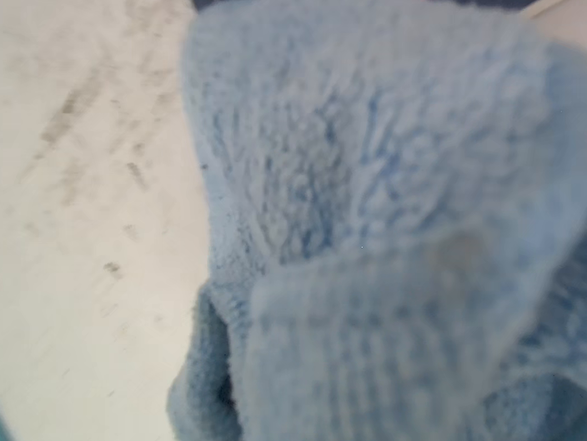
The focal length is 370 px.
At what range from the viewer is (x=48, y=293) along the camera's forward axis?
0.19m

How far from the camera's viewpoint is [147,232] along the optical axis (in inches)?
6.48

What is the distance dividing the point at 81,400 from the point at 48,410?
0.069ft

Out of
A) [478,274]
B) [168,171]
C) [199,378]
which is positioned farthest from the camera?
[168,171]

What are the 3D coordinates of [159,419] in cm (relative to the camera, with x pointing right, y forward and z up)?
(-5.5, 16.9, -7.8)

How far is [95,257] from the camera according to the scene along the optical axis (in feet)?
0.58

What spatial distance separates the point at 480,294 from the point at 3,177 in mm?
214

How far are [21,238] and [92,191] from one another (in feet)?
0.15

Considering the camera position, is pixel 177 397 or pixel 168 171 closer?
pixel 177 397

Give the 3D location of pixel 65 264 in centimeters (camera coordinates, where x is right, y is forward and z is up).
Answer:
(-10.0, 18.3, -1.8)

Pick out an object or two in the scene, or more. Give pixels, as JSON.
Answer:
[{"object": "bunched blue cloth", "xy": [384, 205]}]

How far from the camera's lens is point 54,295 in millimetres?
186

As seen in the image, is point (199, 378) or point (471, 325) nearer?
point (471, 325)

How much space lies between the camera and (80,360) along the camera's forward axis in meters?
0.18

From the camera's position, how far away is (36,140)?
0.18 m

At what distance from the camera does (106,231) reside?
172mm

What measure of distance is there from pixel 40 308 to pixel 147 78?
0.11 metres

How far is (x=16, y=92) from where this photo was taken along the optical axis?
0.19 m
